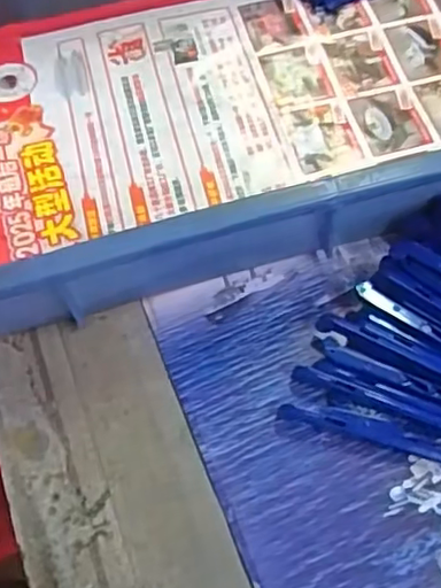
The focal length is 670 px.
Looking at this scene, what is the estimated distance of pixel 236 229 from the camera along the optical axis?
34.3 cm

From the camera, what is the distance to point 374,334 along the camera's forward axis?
36.6 cm

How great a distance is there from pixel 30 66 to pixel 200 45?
126 mm

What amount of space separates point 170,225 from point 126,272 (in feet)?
0.12

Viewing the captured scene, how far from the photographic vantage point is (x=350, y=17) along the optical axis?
0.50 m

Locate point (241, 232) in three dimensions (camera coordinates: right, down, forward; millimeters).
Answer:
(11, -32, 349)

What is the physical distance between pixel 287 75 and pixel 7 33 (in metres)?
0.22

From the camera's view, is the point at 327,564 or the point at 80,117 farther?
the point at 80,117

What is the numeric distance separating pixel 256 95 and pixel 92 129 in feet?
0.39

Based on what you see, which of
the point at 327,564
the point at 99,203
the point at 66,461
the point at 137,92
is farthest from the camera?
the point at 137,92

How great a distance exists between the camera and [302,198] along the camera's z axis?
33.8 centimetres

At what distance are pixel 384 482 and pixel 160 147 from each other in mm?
259

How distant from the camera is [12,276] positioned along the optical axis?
0.33 m

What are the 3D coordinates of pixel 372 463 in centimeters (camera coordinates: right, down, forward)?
(8.0, 8.9, 35.0)

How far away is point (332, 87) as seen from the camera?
1.552 ft

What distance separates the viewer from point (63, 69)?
0.50 m

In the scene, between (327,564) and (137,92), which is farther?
(137,92)

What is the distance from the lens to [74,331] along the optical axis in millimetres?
404

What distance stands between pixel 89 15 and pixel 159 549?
395 millimetres

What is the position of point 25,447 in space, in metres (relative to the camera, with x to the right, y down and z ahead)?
(-0.104, 0.082, 0.372)

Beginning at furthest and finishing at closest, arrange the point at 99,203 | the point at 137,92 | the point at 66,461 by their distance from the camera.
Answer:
the point at 137,92 > the point at 99,203 > the point at 66,461

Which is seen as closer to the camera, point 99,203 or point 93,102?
point 99,203

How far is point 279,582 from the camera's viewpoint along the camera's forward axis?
12.84 inches
